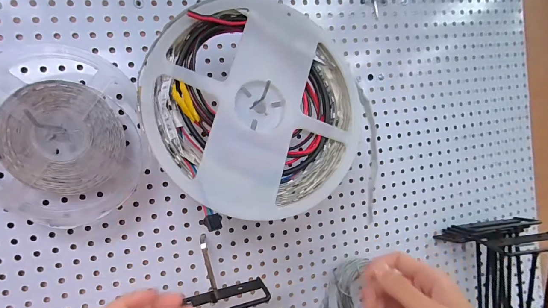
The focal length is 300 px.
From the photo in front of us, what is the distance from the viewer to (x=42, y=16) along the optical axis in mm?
285

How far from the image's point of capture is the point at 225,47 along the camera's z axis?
27.0 cm

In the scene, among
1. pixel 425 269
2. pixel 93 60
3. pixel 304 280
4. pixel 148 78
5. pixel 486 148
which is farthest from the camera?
pixel 486 148

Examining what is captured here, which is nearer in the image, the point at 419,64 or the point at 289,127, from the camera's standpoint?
the point at 289,127

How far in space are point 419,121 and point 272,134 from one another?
25.6cm

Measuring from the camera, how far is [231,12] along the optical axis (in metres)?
0.277

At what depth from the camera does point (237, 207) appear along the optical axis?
24.6 centimetres

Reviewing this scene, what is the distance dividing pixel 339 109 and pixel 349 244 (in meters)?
0.189

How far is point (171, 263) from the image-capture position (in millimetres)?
320

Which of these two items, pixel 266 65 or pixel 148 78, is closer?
pixel 148 78

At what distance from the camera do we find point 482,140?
0.472m

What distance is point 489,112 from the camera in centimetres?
47.4

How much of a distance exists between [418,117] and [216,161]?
309 mm

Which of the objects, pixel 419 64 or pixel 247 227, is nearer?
pixel 247 227

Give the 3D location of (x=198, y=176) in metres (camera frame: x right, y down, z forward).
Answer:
(-0.061, 0.018, 0.239)

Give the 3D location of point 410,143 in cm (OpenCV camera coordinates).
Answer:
(18.1, -1.4, 42.5)

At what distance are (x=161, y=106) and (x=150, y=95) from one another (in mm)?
12

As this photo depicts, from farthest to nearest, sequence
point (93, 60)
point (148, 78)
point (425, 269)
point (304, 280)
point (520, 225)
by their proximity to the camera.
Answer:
1. point (520, 225)
2. point (304, 280)
3. point (93, 60)
4. point (425, 269)
5. point (148, 78)

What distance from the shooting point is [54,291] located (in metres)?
0.283

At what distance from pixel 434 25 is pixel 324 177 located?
0.305 metres

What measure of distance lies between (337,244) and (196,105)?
25.2 cm

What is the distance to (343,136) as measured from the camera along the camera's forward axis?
0.955 feet

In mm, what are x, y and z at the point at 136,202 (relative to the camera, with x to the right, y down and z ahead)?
(-144, 51, 305)
